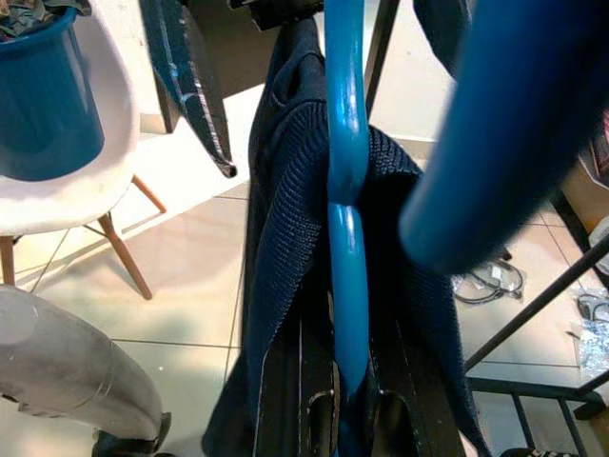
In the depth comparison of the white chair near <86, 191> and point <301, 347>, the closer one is point <301, 347>.
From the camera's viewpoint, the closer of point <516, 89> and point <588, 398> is point <516, 89>.
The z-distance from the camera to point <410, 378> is 6.7cm.
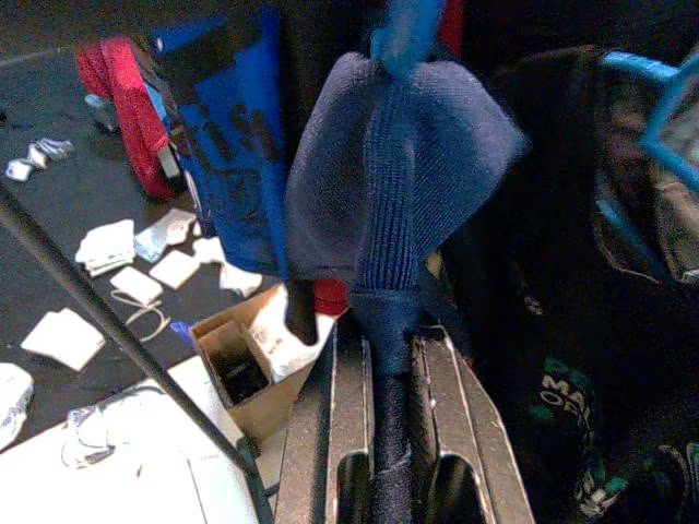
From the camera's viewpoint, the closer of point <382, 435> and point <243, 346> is point <382, 435>.
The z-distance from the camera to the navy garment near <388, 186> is 8.9cm.
